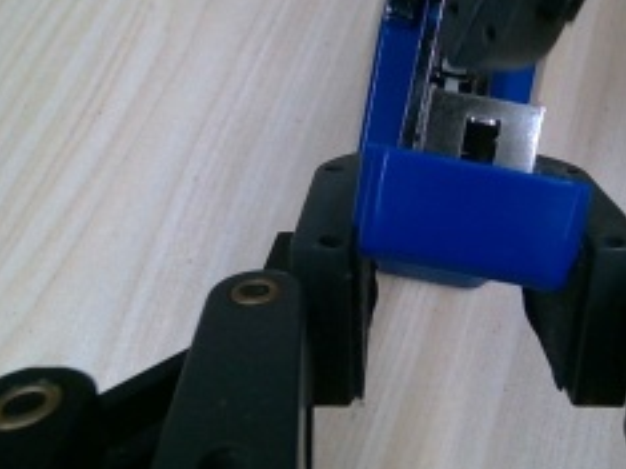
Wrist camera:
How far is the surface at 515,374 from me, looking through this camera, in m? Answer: 0.169 m from the camera.
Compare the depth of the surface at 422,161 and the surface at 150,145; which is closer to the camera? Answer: Pretty sure it's the surface at 422,161.
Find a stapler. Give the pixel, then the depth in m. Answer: 470,219, 0.077 m
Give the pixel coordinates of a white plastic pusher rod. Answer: I can't see the white plastic pusher rod here.
